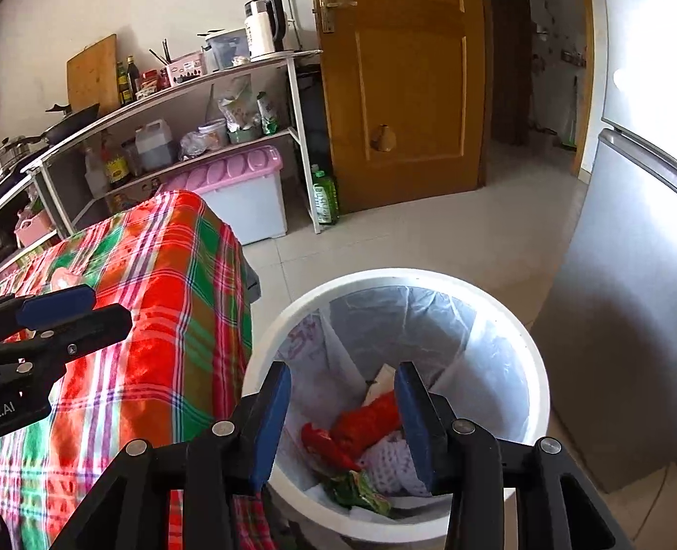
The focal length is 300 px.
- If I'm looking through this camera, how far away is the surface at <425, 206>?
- ~52.8 in
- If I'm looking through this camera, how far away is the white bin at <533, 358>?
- ~7.8 in
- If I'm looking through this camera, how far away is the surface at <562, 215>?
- ~50.2 in
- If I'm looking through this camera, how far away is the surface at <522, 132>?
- ~84.6 in
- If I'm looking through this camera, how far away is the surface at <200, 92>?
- ~43.1 in
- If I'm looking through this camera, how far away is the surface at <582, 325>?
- ~17.3 in
